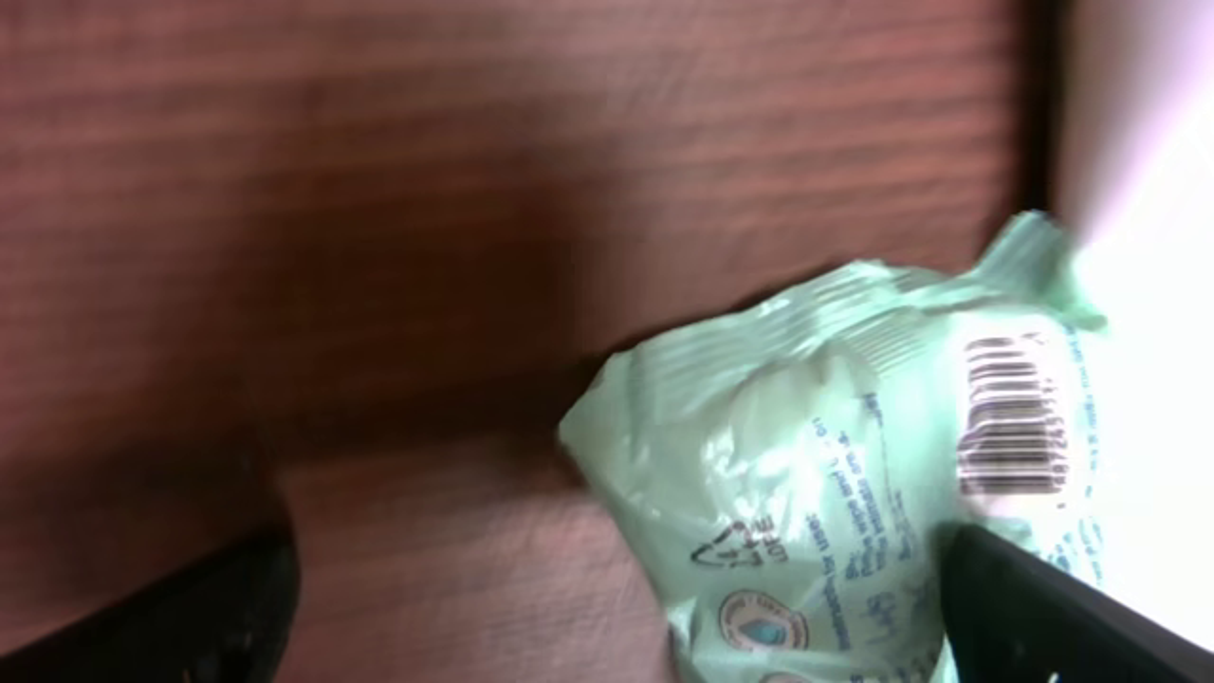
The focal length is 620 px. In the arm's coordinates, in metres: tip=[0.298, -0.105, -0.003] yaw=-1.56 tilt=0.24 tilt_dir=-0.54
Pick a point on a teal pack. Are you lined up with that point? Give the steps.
Teal pack: at (858, 416)
Where the gripper would land: (597, 531)
Offset right in the image ≈ 0.035 m
Offset up in the image ≈ 0.026 m
Image right, in the arm's axes = (cos(yaw), sin(yaw)) = (cos(-1.56), sin(-1.56)) = (0.011, -1.000)
Image up, in the arm's axes = (-sin(yaw), cos(yaw)) = (1.000, 0.011)
Move = offset right × image right + offset up × image up = 0.035 × (0.011, -1.000) + 0.026 × (1.000, 0.011) = (0.026, -0.035) m
New position = tip + move = (0.298, -0.105) + (0.026, -0.035) = (0.324, -0.140) m
Distance to move = √(0.026² + (-0.035)²) = 0.044 m
Lined up (within 0.02 m)? 0.044 ≥ 0.02, so no
